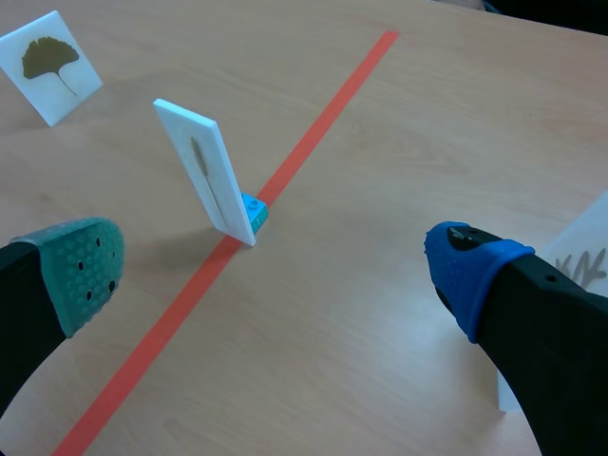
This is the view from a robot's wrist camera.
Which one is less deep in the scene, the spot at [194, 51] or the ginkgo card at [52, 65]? the ginkgo card at [52, 65]
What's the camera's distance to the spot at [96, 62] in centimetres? about 52.8 centimeters
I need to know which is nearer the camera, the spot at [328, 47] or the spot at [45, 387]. the spot at [45, 387]
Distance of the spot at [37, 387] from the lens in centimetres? about 29.9 centimeters
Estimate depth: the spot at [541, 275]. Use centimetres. about 7.7 centimeters
